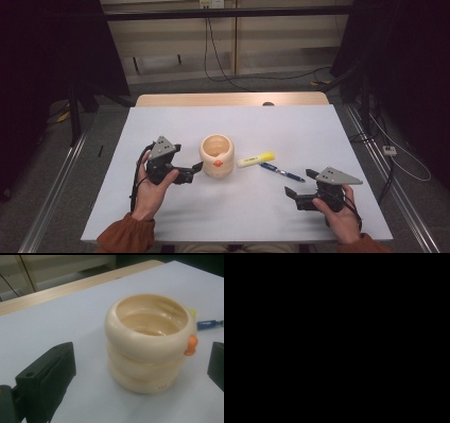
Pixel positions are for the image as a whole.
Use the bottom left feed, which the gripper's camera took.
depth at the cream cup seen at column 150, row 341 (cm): 13
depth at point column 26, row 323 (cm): 31
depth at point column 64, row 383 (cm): 8
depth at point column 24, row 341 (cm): 27
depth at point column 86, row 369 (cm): 23
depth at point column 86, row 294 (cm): 38
